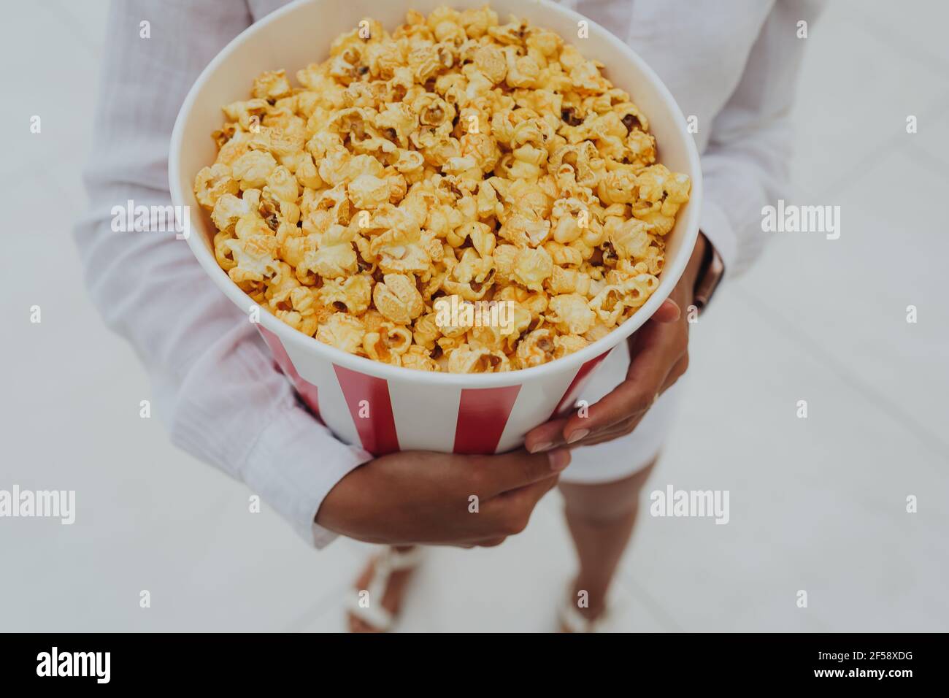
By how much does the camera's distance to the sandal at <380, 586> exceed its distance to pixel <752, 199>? about 0.450 meters
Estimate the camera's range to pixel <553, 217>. about 0.744 meters
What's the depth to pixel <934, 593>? about 1.454 meters
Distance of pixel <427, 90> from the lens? about 0.784 meters
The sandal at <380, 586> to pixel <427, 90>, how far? about 0.812 meters
